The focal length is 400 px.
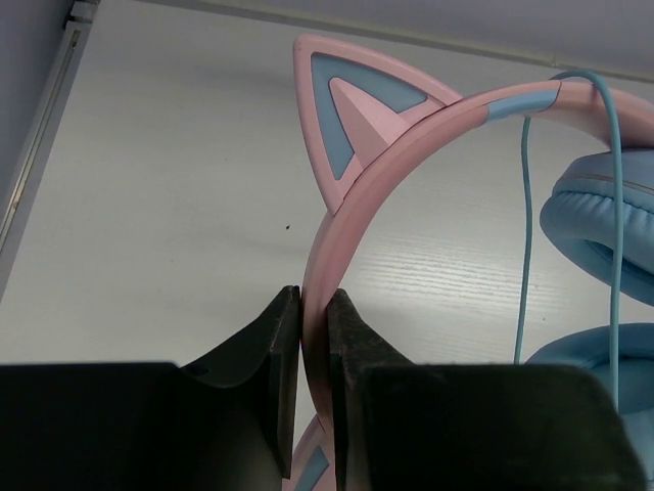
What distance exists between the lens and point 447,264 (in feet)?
1.403

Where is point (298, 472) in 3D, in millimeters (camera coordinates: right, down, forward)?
(-11, 80, 143)

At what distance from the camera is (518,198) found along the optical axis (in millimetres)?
446

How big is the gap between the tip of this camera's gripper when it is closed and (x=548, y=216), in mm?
97

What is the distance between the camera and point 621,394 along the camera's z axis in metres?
0.151

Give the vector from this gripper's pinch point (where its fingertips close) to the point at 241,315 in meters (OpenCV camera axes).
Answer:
(-0.085, 0.050, 0.260)

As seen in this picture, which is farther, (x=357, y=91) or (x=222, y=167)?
(x=222, y=167)

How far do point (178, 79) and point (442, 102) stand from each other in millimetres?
430

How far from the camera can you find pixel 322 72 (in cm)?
11.9

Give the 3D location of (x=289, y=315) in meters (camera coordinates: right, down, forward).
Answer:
(-0.012, 0.019, 0.116)

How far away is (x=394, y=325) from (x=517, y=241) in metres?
0.165

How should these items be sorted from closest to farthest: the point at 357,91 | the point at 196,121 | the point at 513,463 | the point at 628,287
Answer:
the point at 513,463, the point at 357,91, the point at 628,287, the point at 196,121

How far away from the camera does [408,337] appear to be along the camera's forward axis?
1.346 feet

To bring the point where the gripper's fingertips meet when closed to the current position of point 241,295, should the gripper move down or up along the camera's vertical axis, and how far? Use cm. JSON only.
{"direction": "down", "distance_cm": 2.9}

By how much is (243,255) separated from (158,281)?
3.60 inches

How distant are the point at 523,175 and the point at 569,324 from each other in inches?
6.65

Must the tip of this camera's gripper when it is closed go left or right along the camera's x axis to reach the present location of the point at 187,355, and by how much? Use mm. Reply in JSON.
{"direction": "left", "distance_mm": 137}

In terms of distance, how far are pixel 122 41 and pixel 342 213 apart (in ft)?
1.609

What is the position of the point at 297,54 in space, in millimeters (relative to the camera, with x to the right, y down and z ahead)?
(-10, -58, 118)

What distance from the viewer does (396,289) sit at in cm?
42.0

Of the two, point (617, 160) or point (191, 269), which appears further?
point (191, 269)

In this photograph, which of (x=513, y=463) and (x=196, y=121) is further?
(x=196, y=121)

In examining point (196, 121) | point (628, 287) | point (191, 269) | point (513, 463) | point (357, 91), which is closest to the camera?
point (513, 463)

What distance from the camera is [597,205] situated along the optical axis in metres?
0.138

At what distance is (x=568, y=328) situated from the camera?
0.417 meters

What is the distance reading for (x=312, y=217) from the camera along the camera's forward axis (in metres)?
0.434

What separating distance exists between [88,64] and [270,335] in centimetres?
51.2
